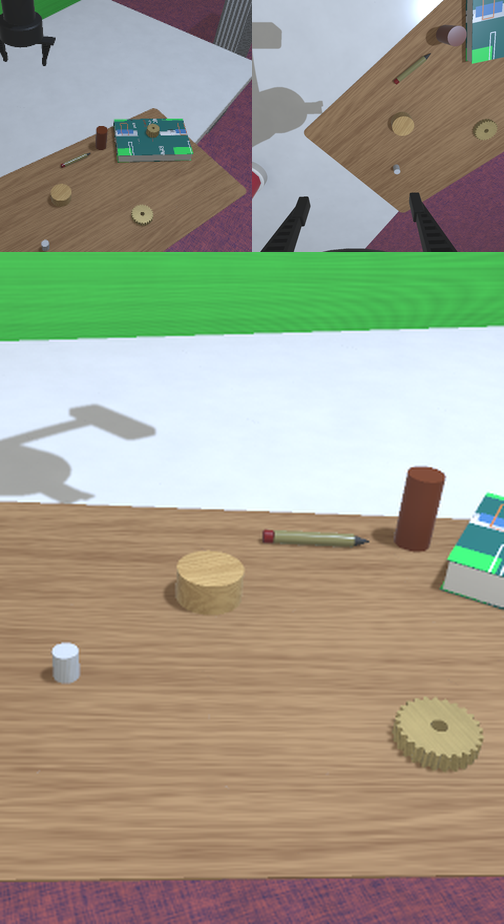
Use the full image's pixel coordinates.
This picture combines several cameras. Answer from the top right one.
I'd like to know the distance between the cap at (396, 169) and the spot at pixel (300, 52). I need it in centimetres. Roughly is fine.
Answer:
33 cm.
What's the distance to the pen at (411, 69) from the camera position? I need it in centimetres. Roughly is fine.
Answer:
40 cm.
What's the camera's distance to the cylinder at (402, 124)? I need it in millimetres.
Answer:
442 mm.
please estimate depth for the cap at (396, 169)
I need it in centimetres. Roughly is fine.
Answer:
50 cm.
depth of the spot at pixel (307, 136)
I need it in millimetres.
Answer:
473 mm.
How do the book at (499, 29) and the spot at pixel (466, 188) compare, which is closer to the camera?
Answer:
The book at (499, 29).
